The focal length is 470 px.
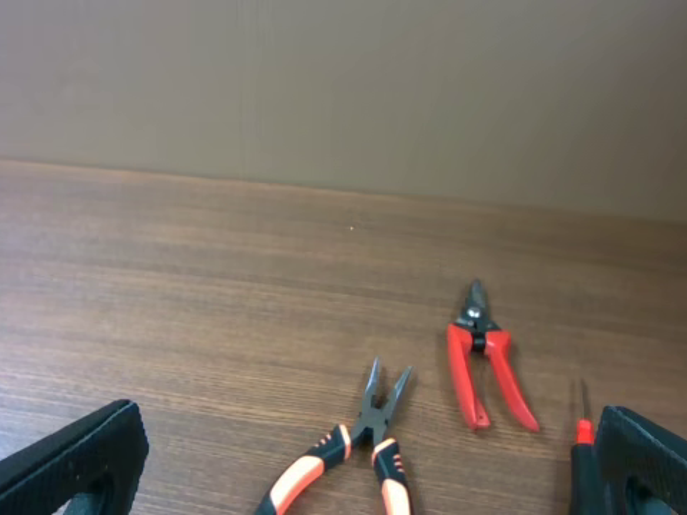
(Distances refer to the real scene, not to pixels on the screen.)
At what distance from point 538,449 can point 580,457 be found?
2.7 centimetres

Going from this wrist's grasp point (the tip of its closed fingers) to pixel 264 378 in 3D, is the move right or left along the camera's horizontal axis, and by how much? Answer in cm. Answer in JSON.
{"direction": "left", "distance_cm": 6.2}

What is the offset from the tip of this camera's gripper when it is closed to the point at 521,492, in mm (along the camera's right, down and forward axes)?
(101, 105, 174)

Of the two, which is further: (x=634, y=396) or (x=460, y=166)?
(x=460, y=166)

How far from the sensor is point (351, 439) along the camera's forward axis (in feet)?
0.93

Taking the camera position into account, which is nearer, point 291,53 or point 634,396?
point 634,396

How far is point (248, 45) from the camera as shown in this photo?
563 millimetres

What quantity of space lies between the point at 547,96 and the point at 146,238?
486mm

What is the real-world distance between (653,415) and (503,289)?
165 millimetres

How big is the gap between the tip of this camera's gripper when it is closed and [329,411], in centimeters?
23.3

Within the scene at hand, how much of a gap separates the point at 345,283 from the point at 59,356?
236 mm

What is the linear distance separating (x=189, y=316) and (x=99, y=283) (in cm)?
10.3

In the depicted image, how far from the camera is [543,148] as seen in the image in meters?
0.57

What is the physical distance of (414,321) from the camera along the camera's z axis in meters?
0.40

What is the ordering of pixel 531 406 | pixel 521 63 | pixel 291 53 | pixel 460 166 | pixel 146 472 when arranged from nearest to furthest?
1. pixel 146 472
2. pixel 531 406
3. pixel 521 63
4. pixel 291 53
5. pixel 460 166

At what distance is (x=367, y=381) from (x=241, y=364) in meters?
0.10

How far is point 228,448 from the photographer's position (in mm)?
291

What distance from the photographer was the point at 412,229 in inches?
21.36

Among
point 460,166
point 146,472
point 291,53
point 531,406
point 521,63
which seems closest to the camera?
point 146,472

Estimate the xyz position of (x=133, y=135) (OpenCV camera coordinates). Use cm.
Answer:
(-28.4, -16.7, 64.5)

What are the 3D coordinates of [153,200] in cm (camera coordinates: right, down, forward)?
(-23.2, -7.0, 58.3)

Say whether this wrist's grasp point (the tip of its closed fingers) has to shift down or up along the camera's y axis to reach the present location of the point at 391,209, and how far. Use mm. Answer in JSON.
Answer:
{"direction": "up", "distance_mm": 95}

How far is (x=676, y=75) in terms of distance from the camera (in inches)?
19.94

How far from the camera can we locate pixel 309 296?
0.43 meters

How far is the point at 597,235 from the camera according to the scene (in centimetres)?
55.0

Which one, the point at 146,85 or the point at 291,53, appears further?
the point at 146,85

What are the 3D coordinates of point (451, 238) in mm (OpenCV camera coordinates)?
(125, -22, 529)
